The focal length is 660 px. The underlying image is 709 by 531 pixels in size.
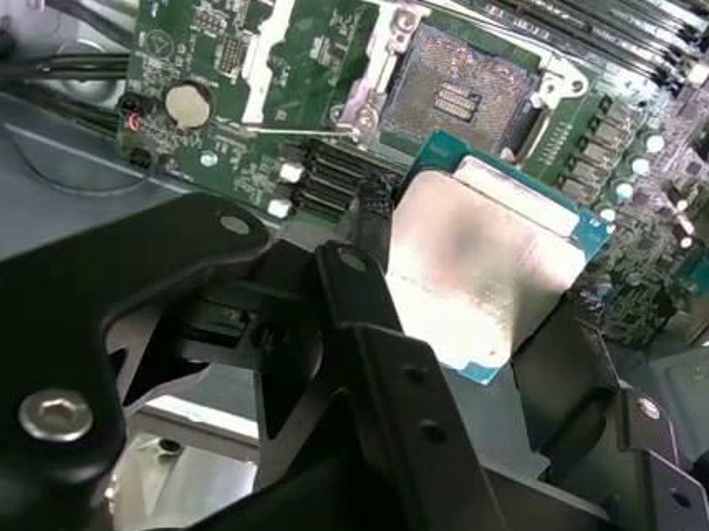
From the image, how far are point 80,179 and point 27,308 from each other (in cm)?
25.8

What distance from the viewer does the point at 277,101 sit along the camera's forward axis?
316 millimetres

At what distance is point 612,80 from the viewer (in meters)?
0.291

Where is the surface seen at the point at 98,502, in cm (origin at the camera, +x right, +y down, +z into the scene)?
(-2.5, 2.3, 6.5)

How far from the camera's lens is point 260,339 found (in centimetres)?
10.9

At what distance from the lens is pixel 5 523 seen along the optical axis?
0.202ft

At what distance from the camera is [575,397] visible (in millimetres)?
122

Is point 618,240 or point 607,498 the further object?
point 618,240

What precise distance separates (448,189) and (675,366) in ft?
0.733

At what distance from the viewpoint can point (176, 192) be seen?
33.6cm

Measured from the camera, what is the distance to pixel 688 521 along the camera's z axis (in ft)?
0.262

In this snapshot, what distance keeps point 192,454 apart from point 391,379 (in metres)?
0.356

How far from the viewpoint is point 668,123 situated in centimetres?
29.7

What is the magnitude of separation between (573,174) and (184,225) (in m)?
0.253

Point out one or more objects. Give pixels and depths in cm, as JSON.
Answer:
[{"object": "small flat square cpu", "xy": [487, 250], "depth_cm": 14.0}]

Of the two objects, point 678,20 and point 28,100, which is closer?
point 678,20

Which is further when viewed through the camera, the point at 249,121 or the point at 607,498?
the point at 249,121

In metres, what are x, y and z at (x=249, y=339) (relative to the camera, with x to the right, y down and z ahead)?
(-0.017, 0.012, 0.109)
